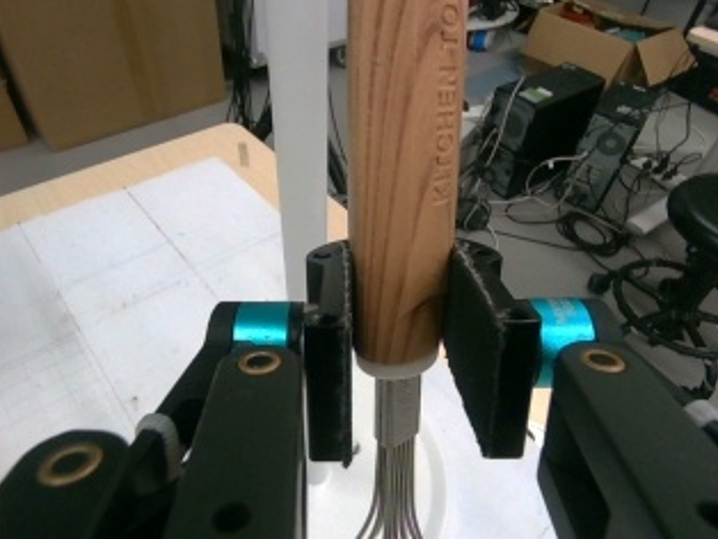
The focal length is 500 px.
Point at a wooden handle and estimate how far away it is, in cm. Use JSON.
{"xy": [405, 23], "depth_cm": 8.2}
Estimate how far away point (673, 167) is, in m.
1.88
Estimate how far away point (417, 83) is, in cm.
8.5
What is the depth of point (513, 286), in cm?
146.1
